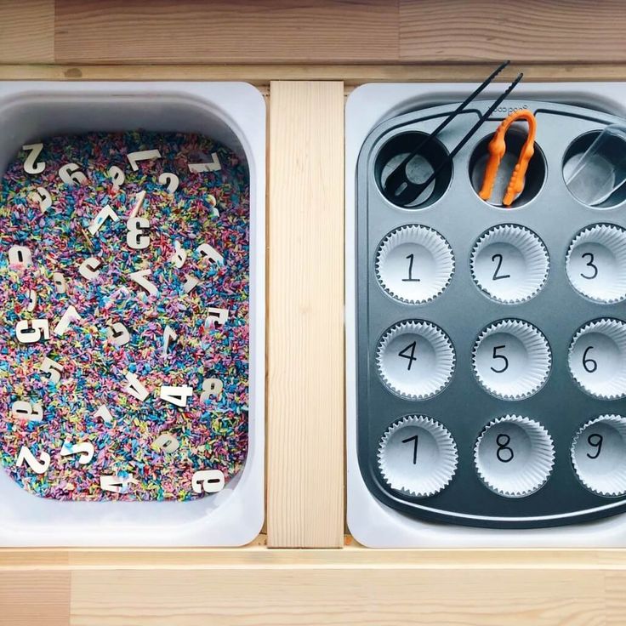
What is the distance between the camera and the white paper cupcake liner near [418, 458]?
77.7 cm

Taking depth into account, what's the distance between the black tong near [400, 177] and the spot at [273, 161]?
11.5 cm

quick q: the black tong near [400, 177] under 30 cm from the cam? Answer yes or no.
no

